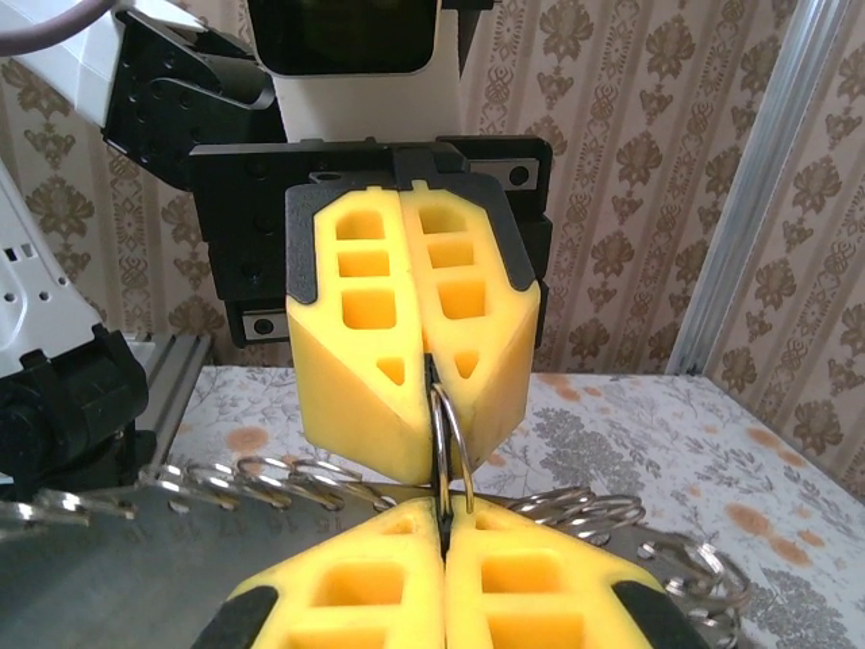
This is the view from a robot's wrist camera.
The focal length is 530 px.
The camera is 338 mm above the table.
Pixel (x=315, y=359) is 290 mm above the table.
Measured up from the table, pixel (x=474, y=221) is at 312 mm.
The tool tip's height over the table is 268 mm.
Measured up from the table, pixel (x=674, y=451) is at 0 mm.
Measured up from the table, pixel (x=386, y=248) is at 306 mm.
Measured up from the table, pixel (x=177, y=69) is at 332 mm.
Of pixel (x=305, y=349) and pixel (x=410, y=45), pixel (x=305, y=349) is lower.
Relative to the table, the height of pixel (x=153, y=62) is 333 mm.
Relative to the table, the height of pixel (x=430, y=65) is 344 mm.
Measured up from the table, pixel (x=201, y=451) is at 0 mm.
